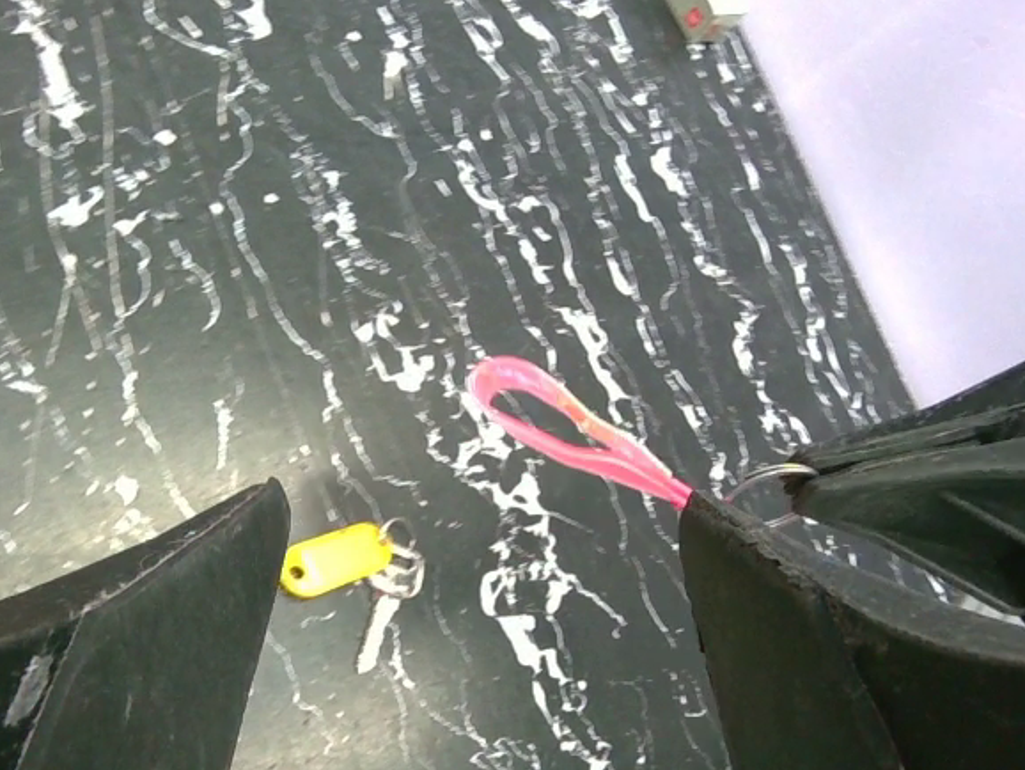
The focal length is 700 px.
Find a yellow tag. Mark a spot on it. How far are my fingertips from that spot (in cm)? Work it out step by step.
Where the fingertips would meet: at (478, 504), depth ≈ 14.9 cm
Yellow tag: at (341, 557), depth ≈ 27.8 cm
Ahead = object depth - fingertip depth = 27.8 - 14.9 = 12.9 cm
Right of the fingertips ≈ -5.6 cm
Down from the fingertips ≈ 3.8 cm
Total distance = √(ahead² + right² + down²) = √(12.9² + (-5.6)² + 3.8²) = 14.6 cm
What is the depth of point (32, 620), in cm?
7.6
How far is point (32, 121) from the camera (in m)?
0.27
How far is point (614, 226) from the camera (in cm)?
46.2
